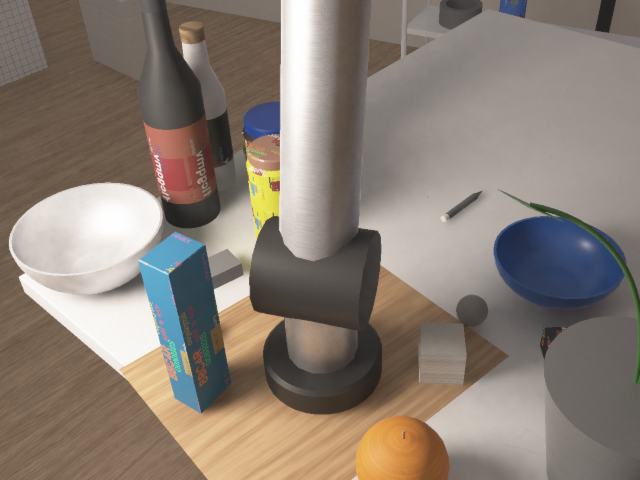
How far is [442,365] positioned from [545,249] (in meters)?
0.246

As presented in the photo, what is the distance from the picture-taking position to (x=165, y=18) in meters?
0.803

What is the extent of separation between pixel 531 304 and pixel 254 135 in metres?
0.389

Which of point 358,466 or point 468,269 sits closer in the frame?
point 358,466

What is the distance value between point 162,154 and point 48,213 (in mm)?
166

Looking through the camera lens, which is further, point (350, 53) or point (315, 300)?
point (315, 300)

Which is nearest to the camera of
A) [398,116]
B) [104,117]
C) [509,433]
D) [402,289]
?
[509,433]

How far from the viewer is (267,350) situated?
28.77 inches

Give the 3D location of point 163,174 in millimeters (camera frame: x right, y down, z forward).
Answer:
(-197, -82, 904)

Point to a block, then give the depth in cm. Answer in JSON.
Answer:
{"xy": [224, 268], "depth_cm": 85.6}

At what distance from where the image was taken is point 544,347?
0.748m

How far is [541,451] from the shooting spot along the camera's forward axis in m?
0.666

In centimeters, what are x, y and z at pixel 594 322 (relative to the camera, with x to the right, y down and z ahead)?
(23.4, 7.0, 61.2)

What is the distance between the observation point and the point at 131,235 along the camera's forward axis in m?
0.924

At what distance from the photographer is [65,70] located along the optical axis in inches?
138.48

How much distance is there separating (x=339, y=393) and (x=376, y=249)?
14.5 cm

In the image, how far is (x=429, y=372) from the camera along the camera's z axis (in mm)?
721

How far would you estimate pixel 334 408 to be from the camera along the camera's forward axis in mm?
700
